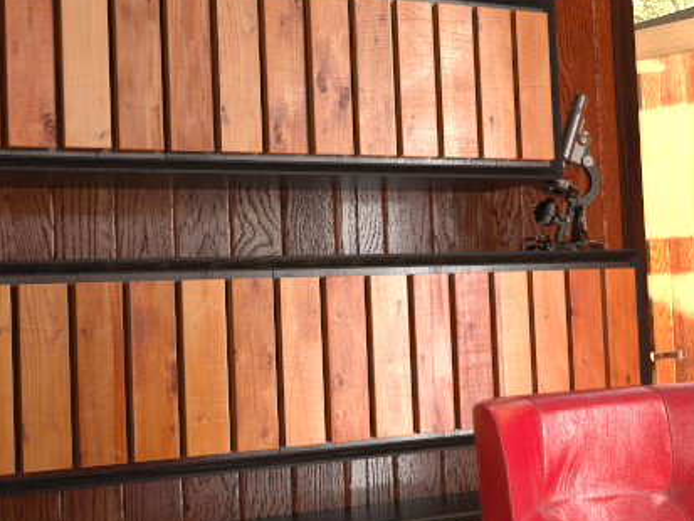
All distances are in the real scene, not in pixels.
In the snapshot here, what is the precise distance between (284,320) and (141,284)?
0.91 feet

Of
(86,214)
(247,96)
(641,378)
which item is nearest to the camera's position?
(247,96)

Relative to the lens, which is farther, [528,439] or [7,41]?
[7,41]

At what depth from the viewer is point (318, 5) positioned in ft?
9.33

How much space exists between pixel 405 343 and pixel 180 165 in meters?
0.55

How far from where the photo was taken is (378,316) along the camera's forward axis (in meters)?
2.87

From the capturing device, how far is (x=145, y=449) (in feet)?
8.67

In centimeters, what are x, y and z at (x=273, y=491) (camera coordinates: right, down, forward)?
(-15, 47, 309)

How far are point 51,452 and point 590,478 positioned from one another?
930 mm

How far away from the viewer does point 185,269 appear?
8.94 feet

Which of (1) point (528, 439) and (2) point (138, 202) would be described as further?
(2) point (138, 202)

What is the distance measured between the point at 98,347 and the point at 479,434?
860 mm

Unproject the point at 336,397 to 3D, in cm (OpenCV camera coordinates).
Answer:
(-2, 26, 281)

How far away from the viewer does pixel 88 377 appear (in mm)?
2603

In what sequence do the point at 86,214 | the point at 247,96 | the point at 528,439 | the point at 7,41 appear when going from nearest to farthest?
the point at 528,439
the point at 7,41
the point at 247,96
the point at 86,214

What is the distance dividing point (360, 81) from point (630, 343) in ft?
2.71

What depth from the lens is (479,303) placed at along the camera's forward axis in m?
2.97

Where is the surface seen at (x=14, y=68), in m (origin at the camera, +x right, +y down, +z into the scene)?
(-0.55, -0.32, 2.57)

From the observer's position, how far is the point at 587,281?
310 cm

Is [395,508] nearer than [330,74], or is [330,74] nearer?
[330,74]

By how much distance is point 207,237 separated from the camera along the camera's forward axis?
10.0 feet

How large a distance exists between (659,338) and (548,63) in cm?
151

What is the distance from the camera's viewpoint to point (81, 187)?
9.59 ft
